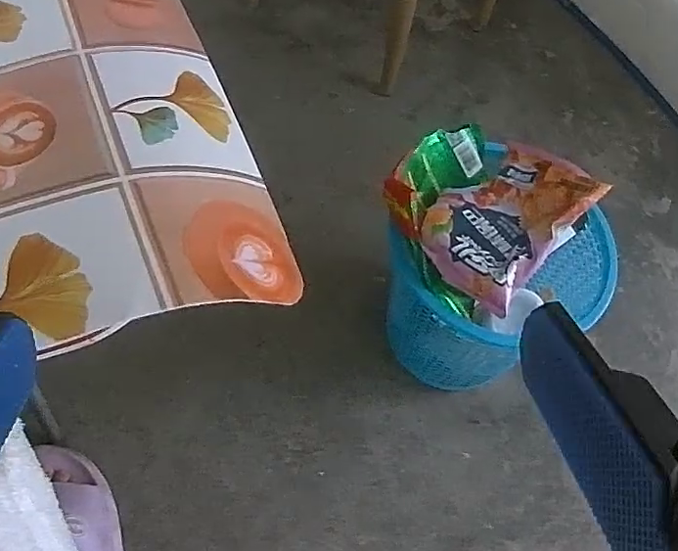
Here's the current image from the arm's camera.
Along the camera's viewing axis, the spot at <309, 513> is 639 mm out.
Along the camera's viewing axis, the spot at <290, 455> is 671 mm out.
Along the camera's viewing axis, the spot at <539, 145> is 986 mm out.
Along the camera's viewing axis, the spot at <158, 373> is 699 mm out.
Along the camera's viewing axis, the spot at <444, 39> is 1116 mm out.
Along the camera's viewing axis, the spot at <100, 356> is 697 mm out.
